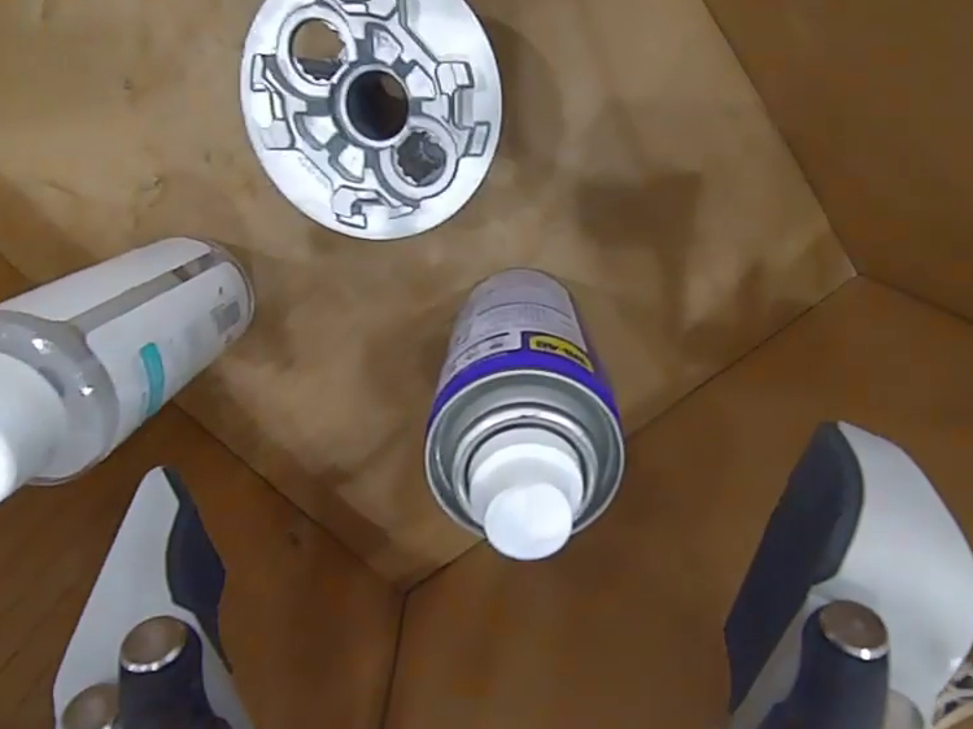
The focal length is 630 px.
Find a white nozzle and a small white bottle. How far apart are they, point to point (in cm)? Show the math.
White nozzle: at (527, 475), depth ~ 11.9 cm
Small white bottle: at (36, 384), depth ~ 12.7 cm
Gap across the image ~ 10.4 cm
Depth gap = 12.7 - 11.9 = 0.8 cm
Total distance = sqrt(gap across the image**2 + depth gap**2) = sqrt(10.4**2 + 0.8**2) = 10.4 cm
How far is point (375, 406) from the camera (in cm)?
23.4
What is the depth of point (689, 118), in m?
0.194
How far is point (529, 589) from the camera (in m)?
0.217
